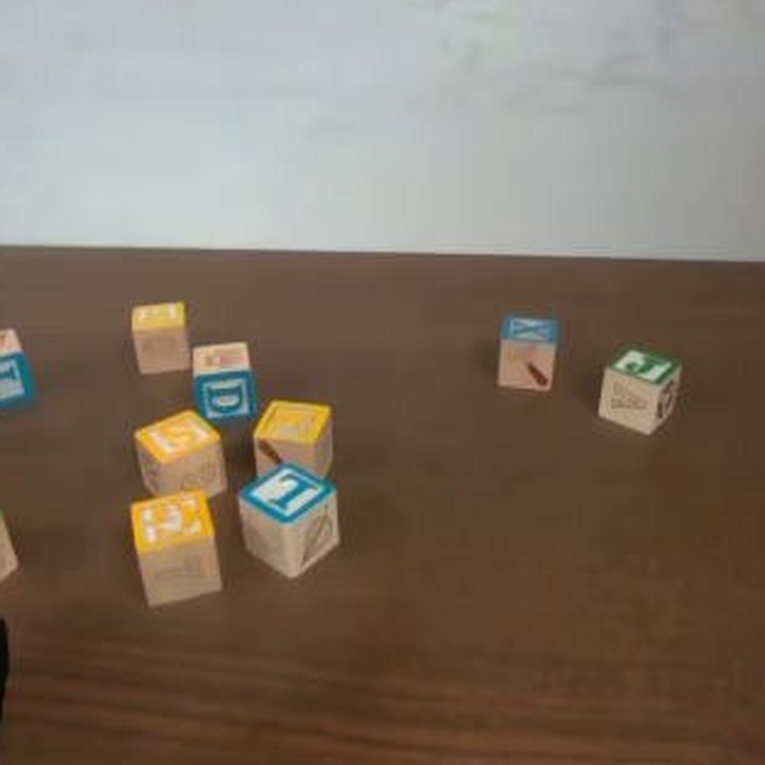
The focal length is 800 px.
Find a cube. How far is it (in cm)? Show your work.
Position in the image: (292, 499)
Edges: (285, 465), (293, 575)
Apparent size = sqrt((293 - 285)^2 + (575 - 465)^2) = 110 px
Physical size: about 4.5 cm
Distance = focal length * physical size / apparent size = 800 * 4.5 / 110 = 32.7 cm
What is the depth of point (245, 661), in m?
0.295
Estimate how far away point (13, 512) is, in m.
0.368
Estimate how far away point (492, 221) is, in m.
0.606
